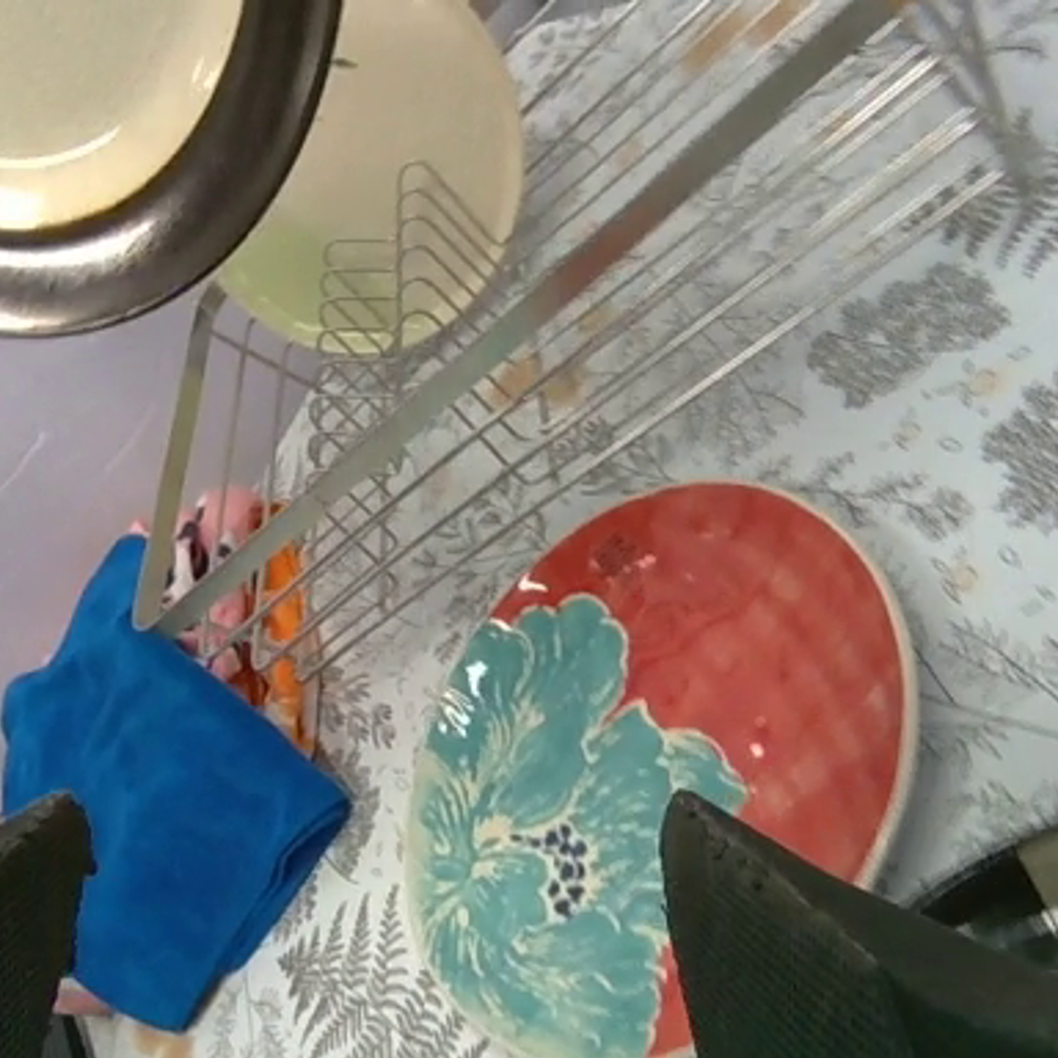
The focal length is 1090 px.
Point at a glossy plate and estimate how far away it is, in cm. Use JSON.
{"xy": [706, 640], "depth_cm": 38.9}
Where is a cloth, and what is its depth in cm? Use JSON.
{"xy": [210, 814], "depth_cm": 55.0}
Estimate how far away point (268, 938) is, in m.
0.56
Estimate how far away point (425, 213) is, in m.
0.60
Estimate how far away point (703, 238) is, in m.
0.50
